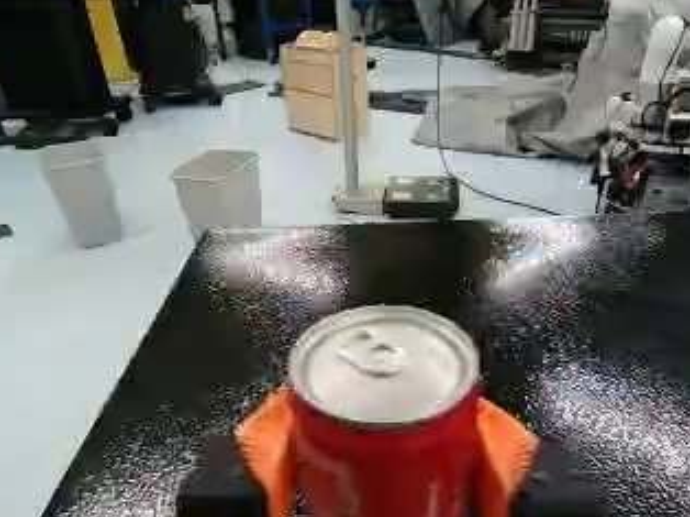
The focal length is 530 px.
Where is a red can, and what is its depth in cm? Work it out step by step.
Location: (383, 377)
Edges: (297, 466), (473, 466)
Apparent size = 473 − 297 = 176 px
Physical size ≈ 5.3 cm
Distance = focal length × physical size ÷ apparent size = 530 × 5.3 ÷ 176 = 16.0 cm
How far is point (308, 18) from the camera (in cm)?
619.1
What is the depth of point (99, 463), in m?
0.265
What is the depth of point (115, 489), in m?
0.251
